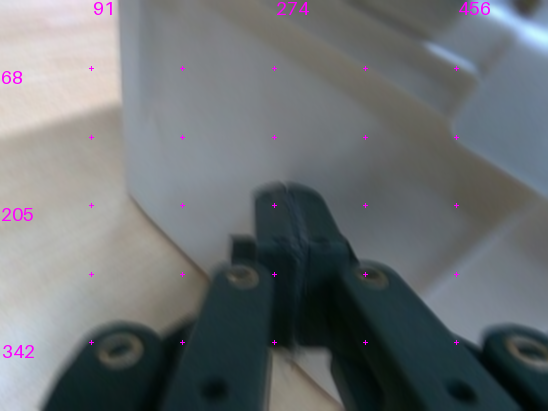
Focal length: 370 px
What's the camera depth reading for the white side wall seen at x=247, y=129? Roughly 10.5 cm from the viewpoint.
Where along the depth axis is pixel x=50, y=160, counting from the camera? The camera is 18.9 cm from pixel x=50, y=160.
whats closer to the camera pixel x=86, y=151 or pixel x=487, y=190 Pixel x=487, y=190 is nearer.
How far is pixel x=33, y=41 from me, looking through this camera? Estimated at 25.8 cm.
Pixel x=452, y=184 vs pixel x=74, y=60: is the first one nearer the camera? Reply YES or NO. YES.
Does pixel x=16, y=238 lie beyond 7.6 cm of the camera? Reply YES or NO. YES.
